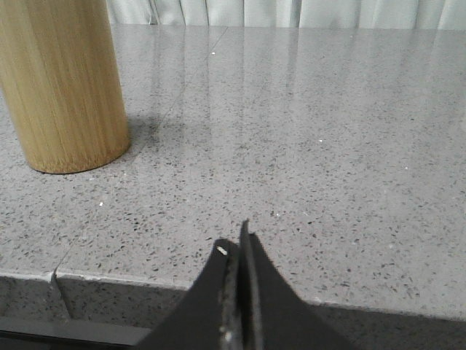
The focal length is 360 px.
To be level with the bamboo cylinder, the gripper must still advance 14 cm.
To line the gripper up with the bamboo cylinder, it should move 11 cm left and 4 cm up.
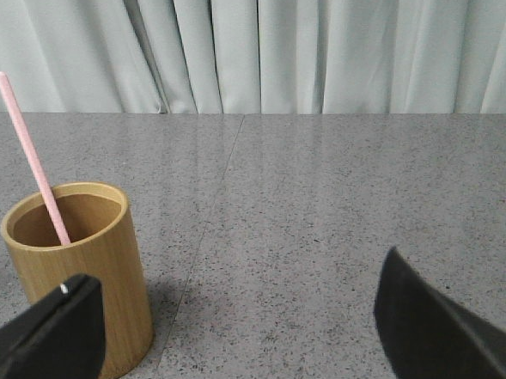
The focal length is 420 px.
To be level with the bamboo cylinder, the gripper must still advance 14 cm.
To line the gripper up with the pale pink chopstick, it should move 16 cm left and 3 cm up.
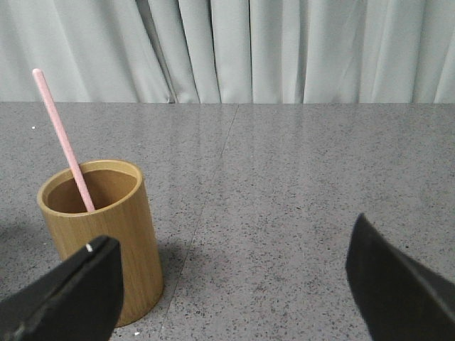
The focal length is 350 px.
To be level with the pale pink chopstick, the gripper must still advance 21 cm.
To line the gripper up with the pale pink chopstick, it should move 16 cm left and 3 cm up.
